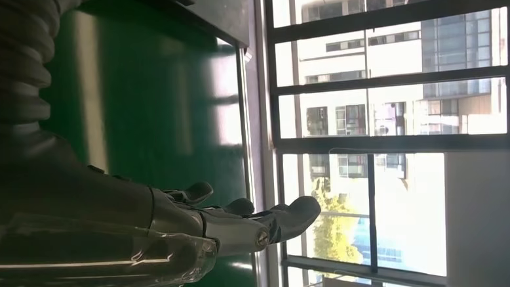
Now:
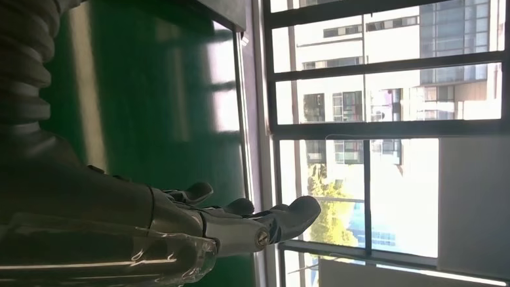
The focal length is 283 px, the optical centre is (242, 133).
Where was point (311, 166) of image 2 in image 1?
[314, 180]
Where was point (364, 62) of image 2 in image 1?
[367, 76]
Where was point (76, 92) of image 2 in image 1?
[80, 106]
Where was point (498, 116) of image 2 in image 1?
[504, 131]
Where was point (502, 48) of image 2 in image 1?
[505, 62]
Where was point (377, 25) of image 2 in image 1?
[380, 39]
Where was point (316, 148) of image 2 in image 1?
[319, 161]
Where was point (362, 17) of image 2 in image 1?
[364, 32]
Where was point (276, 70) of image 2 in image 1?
[279, 84]
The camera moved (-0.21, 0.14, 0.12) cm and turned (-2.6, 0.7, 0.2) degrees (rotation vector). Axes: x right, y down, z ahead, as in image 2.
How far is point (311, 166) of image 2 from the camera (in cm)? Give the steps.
In image 1: (314, 180)
Lens distortion: small
Corrected for the turn = (314, 180) rotated by (2.6, -0.7, -0.2) degrees = (310, 167)
Shift in x = 310 - 311 = -1 px, too small to triangulate
Estimated depth ≈ 270.2 cm
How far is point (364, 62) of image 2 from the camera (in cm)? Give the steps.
In image 1: (367, 76)
Lens distortion: small
Corrected for the turn = (367, 76) rotated by (2.6, -0.7, -0.2) degrees = (364, 62)
Shift in x = 364 - 364 = 0 px, too small to triangulate
Estimated depth ≈ 240.0 cm
